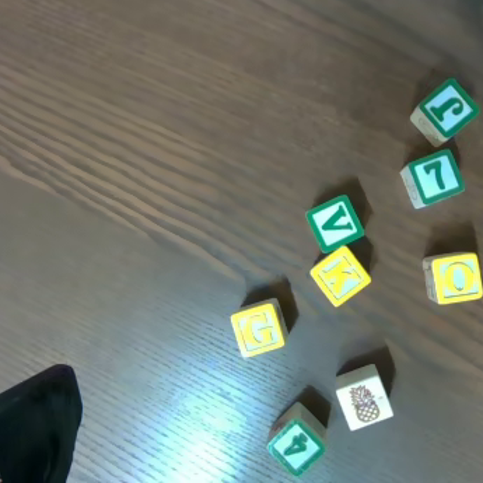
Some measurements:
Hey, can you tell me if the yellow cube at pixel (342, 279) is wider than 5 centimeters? no
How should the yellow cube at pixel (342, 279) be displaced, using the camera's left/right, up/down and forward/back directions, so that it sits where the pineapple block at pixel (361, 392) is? right by 1.3 centimeters; down by 7.4 centimeters; back by 0.3 centimeters
